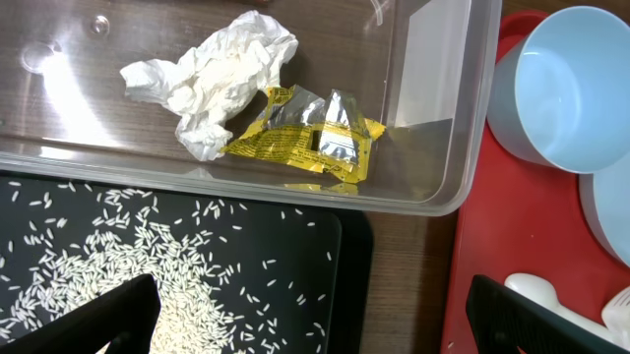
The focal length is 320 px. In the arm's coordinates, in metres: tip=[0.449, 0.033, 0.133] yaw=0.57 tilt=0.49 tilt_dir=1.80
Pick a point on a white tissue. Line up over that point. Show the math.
White tissue: at (204, 88)
Going straight down, the gripper lands at: (280, 225)
Error right in the image ~ -0.049 m
Error up in the image ~ 0.088 m
Image right, in the arm's axes = (cos(yaw), sin(yaw)) = (cos(0.57), sin(0.57)) = (0.842, 0.540)
Image up, in the arm's axes = (-sin(yaw), cos(yaw)) = (-0.540, 0.842)
Move = error right * image right + error up * image up = -0.049 * (0.842, 0.540) + 0.088 * (-0.540, 0.842) = (-0.089, 0.048) m
Target = tip + move = (0.449, 0.033) + (-0.089, 0.048) = (0.360, 0.081) m
Distance to move = sqrt((-0.089)**2 + 0.048**2) = 0.101 m
Lined up before the move (within 0.02 m)? 0.101 >= 0.02, so no
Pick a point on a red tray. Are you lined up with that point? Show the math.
Red tray: at (524, 232)
Going straight down, the gripper lands at: (280, 225)
Error right in the image ~ 0.211 m
Error up in the image ~ -0.012 m
Image right, in the arm's axes = (cos(yaw), sin(yaw)) = (cos(0.57), sin(0.57)) = (0.842, 0.540)
Image up, in the arm's axes = (-sin(yaw), cos(yaw)) = (-0.540, 0.842)
Move = error right * image right + error up * image up = 0.211 * (0.842, 0.540) + (-0.012) * (-0.540, 0.842) = (0.184, 0.104) m
Target = tip + move = (0.449, 0.033) + (0.184, 0.104) = (0.633, 0.137) m
Distance to move = sqrt(0.184**2 + 0.104**2) = 0.211 m
Lined up (within 0.02 m)? 0.211 >= 0.02, so no
